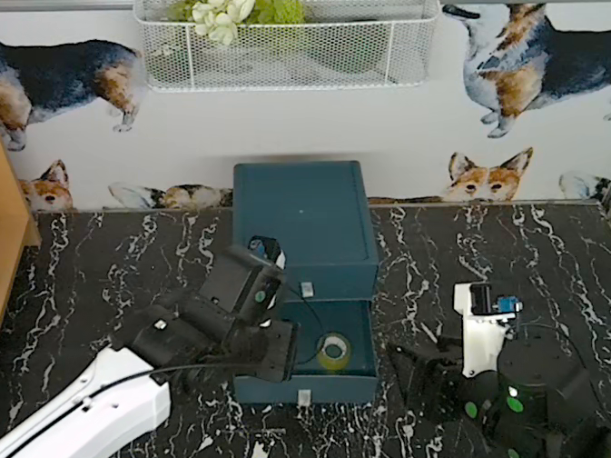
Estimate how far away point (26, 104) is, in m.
1.097
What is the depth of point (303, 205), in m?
0.929
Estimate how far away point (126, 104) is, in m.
1.110
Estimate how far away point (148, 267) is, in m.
1.162
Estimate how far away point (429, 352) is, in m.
0.663
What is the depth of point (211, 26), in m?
0.834
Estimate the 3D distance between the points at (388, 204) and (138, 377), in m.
0.847
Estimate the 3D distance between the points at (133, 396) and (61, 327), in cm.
61.0
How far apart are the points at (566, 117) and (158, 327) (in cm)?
88.2
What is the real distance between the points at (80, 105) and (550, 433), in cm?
86.3
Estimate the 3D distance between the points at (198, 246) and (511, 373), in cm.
72.1
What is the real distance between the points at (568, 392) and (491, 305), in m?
0.125
